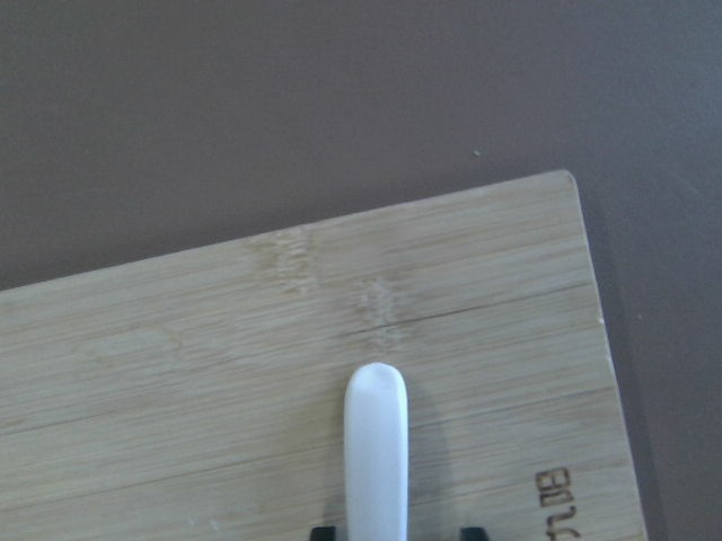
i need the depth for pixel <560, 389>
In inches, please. Roughly 6.0in.
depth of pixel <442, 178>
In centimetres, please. Roughly 16.6cm.
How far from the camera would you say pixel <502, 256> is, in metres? Roughly 0.152m.
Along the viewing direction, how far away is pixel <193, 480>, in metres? Roughly 0.154m.
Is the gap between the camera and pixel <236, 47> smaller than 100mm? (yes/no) No.
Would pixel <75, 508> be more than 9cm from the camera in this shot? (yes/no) Yes.
